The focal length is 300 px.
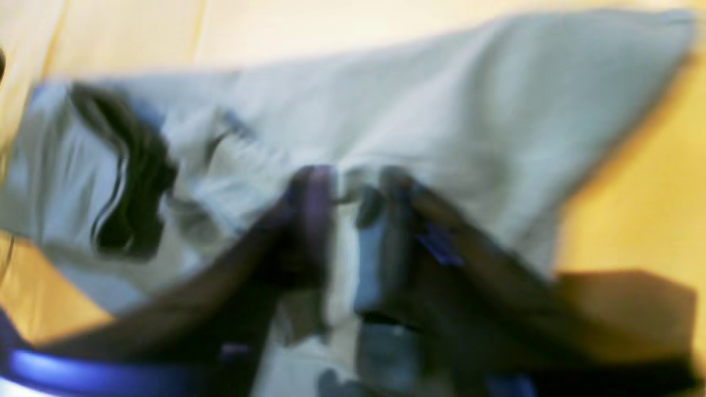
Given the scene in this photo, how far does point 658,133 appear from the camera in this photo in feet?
0.337

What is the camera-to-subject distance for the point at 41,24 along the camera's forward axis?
317 millimetres

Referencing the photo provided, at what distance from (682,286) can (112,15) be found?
41.1 cm

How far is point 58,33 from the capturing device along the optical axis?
30.0 centimetres

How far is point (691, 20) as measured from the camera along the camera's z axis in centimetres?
10.0

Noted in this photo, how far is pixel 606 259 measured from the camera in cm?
10.3

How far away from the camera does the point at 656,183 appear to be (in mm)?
104

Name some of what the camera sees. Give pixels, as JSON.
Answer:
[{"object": "rumpled T-shirt", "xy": [469, 122]}]

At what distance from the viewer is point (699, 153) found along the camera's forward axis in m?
0.099

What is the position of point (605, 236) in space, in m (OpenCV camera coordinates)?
(0.088, 0.013, 0.105)

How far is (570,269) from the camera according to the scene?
4.05 inches

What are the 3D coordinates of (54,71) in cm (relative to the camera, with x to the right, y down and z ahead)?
(-29.6, -12.6, 29.3)
